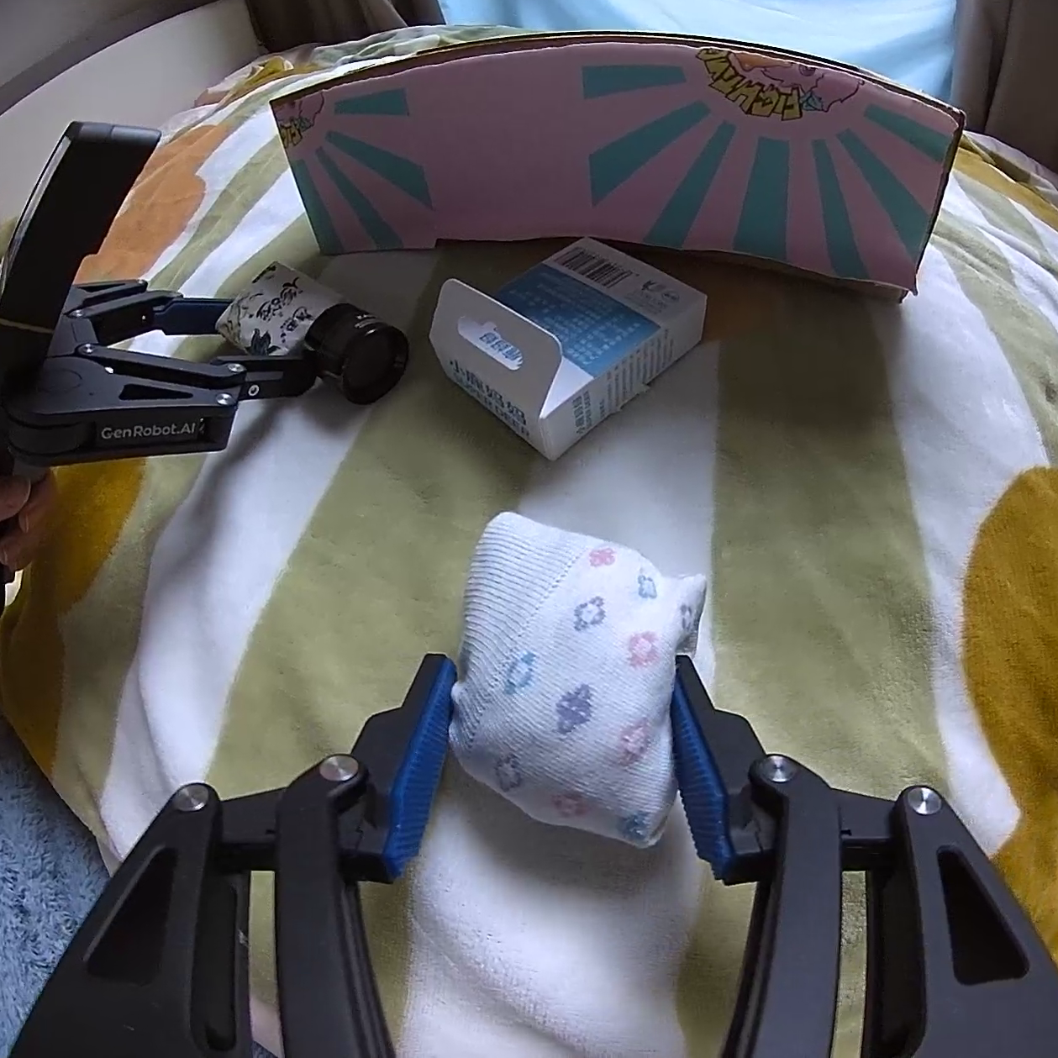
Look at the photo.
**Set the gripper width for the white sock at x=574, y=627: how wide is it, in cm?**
The width across the white sock at x=574, y=627 works out to 4.6 cm.

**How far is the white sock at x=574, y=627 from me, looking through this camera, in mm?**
The depth of the white sock at x=574, y=627 is 105 mm.

